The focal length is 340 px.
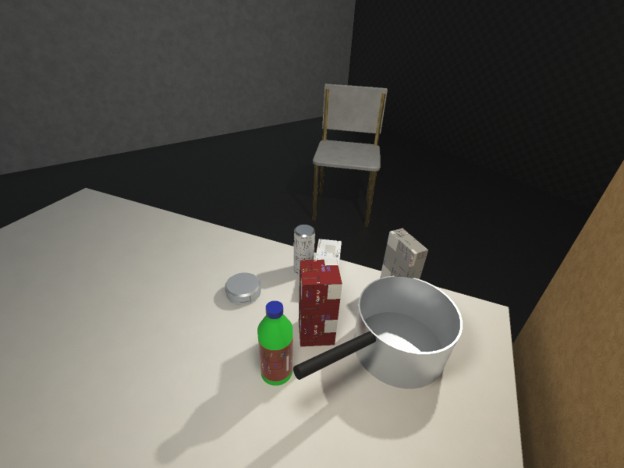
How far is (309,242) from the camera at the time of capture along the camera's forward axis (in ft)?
2.781

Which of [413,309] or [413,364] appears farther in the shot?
[413,309]

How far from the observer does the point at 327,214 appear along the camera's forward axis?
8.380 ft

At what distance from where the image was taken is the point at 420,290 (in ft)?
2.486

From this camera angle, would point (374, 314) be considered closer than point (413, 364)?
No

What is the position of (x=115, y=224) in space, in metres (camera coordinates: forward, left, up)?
(1.073, 0.619, 0.031)

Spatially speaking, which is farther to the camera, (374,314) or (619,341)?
(374,314)

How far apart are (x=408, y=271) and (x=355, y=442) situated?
358 millimetres

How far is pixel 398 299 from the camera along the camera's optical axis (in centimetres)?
79.0

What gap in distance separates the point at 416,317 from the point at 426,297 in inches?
2.70

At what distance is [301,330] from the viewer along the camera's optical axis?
0.698 m

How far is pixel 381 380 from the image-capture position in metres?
0.670

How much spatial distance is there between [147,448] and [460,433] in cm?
53.1

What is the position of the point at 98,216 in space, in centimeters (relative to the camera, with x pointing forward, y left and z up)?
(110.5, 69.0, 5.7)

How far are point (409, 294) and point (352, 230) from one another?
5.361 ft

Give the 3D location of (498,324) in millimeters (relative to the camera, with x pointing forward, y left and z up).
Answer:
(803, -439, -212)

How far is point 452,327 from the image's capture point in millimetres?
697

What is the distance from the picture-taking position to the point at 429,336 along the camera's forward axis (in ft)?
2.495

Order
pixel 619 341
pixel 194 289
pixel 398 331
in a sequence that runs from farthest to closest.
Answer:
pixel 194 289
pixel 398 331
pixel 619 341

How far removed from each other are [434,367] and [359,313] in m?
0.167

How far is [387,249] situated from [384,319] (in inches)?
6.43

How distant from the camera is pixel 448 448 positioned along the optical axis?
57.7 centimetres

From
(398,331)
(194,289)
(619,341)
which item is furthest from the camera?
(194,289)
